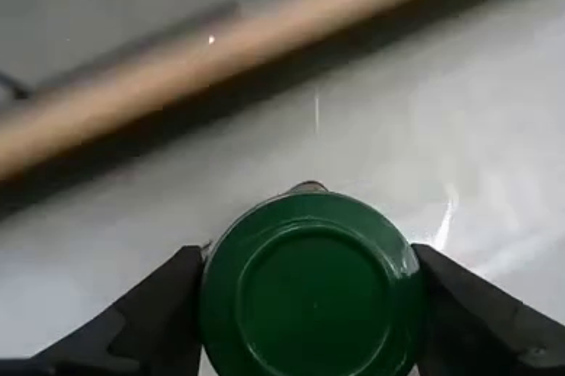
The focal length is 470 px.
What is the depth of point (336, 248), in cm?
8.7
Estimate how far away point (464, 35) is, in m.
0.233
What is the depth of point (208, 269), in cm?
8.9
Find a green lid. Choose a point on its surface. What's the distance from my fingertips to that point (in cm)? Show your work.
Where the fingertips would meet: at (302, 272), depth ≈ 11.0 cm
Green lid: at (311, 292), depth ≈ 8.6 cm
Ahead = object depth - fingertip depth = 8.6 - 11.0 = -2.4 cm
Right of the fingertips ≈ 0.0 cm
Down from the fingertips ≈ 0.0 cm
Total distance = √(ahead² + right² + down²) = √((-2.4)² + 0.0² + 0.0²) = 2.4 cm
